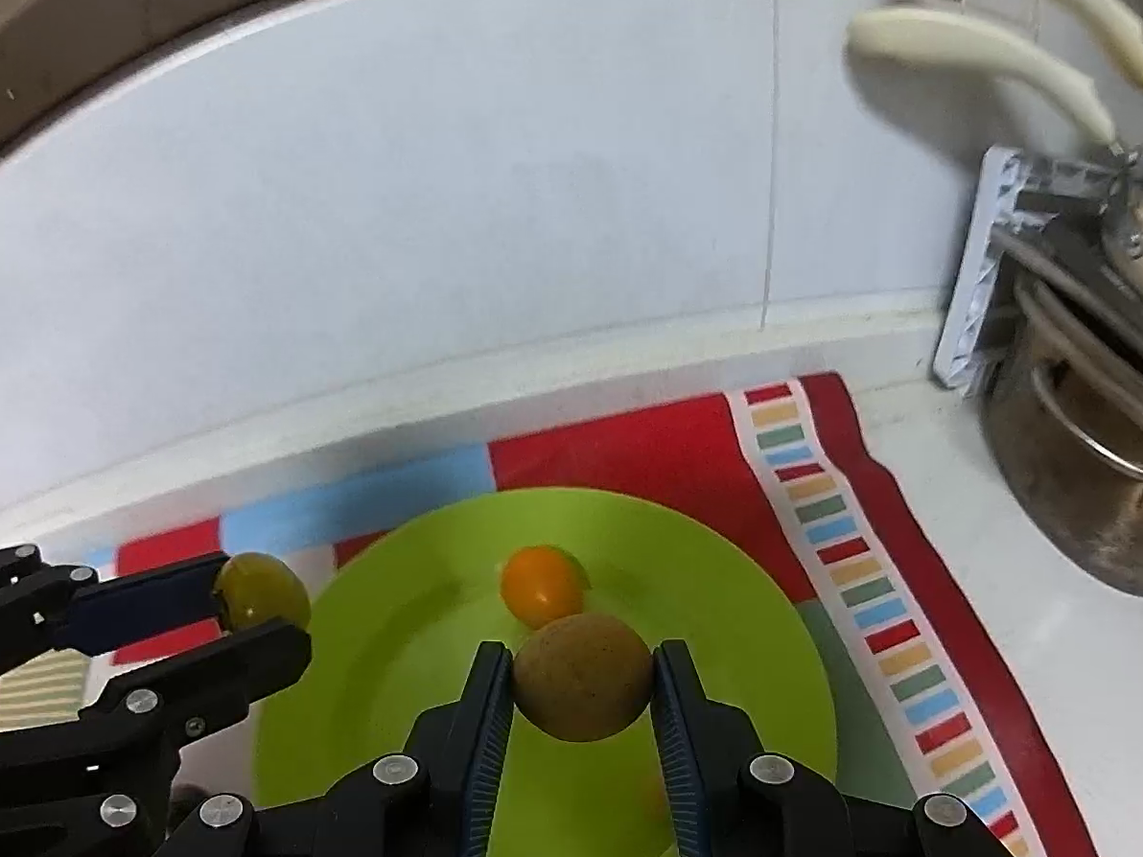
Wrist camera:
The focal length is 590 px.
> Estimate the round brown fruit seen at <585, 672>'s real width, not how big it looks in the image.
~2.7 centimeters.
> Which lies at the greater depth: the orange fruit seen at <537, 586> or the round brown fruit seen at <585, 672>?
The orange fruit.
